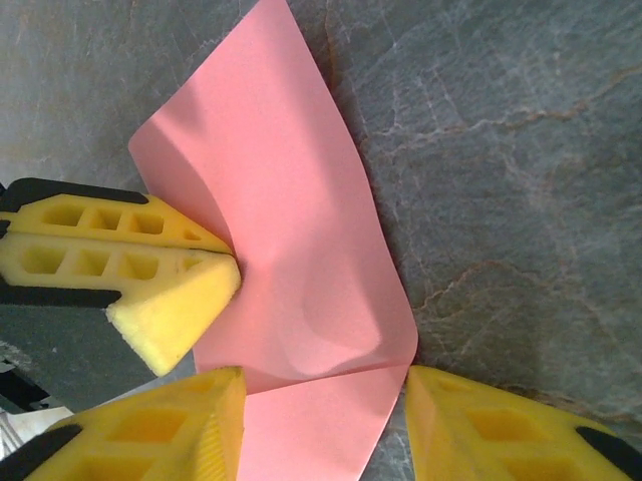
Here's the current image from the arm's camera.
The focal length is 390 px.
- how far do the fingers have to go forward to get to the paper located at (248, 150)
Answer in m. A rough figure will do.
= 0.05
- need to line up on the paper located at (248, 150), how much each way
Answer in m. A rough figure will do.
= left 0.02 and up 0.04
